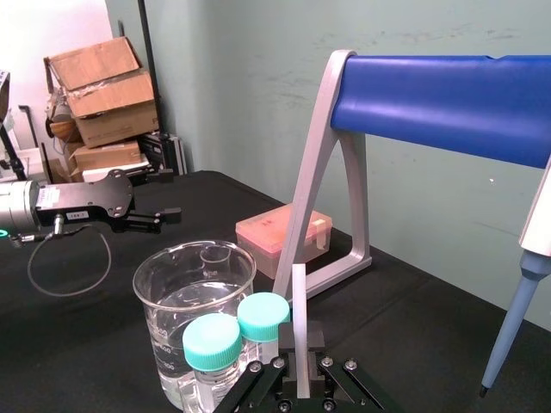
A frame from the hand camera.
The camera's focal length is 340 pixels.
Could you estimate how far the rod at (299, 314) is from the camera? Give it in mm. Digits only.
162
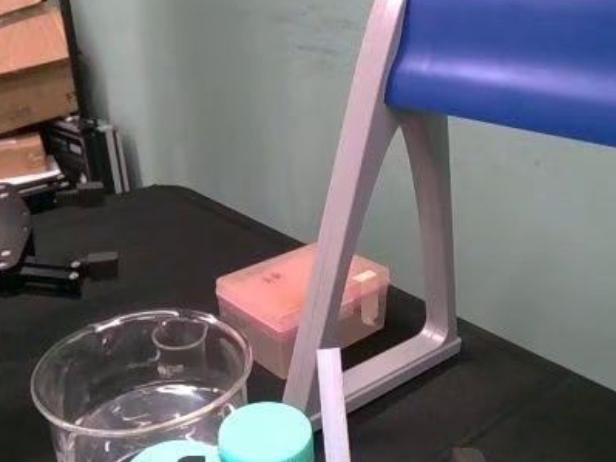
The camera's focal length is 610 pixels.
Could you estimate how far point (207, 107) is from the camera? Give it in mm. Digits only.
1328
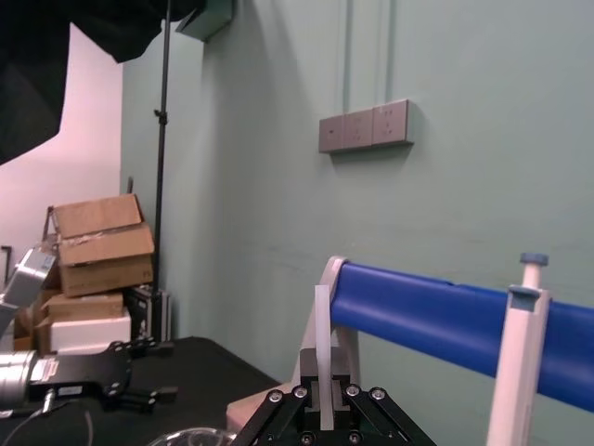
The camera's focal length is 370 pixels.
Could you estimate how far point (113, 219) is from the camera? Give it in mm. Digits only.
1773
